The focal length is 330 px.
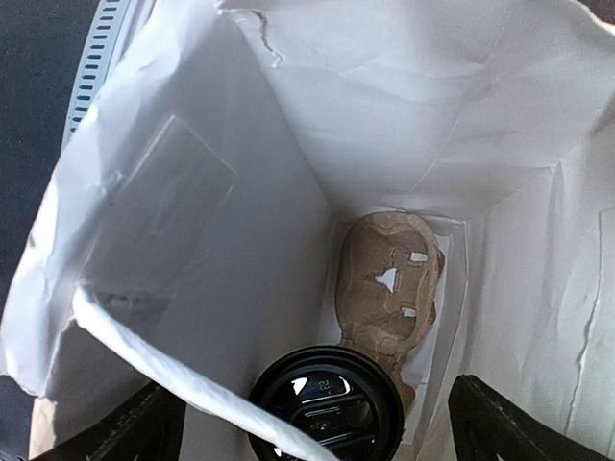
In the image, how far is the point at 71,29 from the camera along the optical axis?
236 millimetres

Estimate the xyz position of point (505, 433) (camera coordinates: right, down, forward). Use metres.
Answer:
(0.050, 0.053, 0.062)

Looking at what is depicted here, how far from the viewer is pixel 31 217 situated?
265 millimetres

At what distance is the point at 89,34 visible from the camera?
0.241 m

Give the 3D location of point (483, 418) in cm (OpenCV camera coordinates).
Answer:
(4.9, 5.4, 7.3)

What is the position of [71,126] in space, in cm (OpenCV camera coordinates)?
(-24.4, -10.3, 25.7)

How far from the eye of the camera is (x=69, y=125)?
25.6 cm

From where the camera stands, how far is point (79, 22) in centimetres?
23.6

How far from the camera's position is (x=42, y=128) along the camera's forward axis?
0.252m

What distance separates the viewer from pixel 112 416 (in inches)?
2.48

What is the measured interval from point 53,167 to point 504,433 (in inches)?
15.50

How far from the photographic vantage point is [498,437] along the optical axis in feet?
0.214

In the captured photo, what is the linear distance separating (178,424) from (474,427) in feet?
0.302

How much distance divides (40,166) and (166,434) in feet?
1.076

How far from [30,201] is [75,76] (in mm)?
143

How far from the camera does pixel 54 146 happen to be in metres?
0.257
